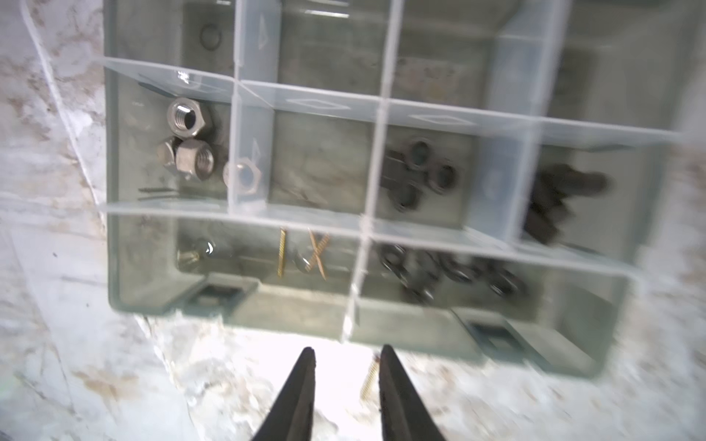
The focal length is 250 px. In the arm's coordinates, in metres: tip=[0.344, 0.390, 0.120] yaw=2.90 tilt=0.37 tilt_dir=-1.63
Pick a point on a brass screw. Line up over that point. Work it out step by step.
Brass screw: pixel (283, 239)
Spot straight below the gripper: (354, 273)
Gap right in the picture ~ -0.054 m
Gap up in the picture ~ 0.025 m
Picture right, in the arm's axes = (cos(yaw), sin(yaw)) = (cos(2.90), sin(2.90)) = (-0.971, 0.239)
Picture up, in the arm's axes = (-sin(yaw), cos(yaw)) = (-0.239, -0.971)
Move = gap right * picture right + gap up * picture up = -0.054 * (-0.971, 0.239) + 0.025 * (-0.239, -0.971) = (0.046, -0.037) m
Goal = tip + move = (0.344, 0.390) + (0.046, -0.037) = (0.390, 0.353) m
Length of the move = sqrt(0.046**2 + (-0.037)**2) = 0.059 m
Lined up before moving (within 0.02 m)? 0.059 >= 0.02, so no
